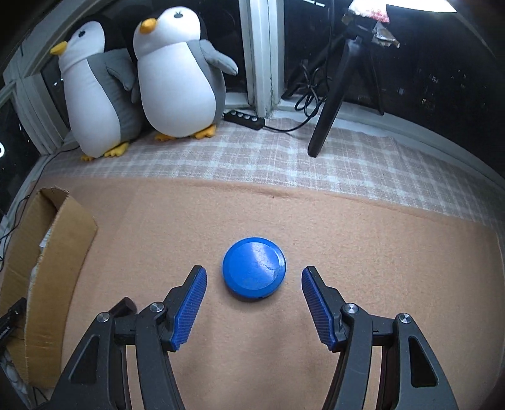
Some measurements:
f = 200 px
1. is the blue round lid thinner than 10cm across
yep
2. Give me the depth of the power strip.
26.6cm
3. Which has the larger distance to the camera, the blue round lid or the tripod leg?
the tripod leg
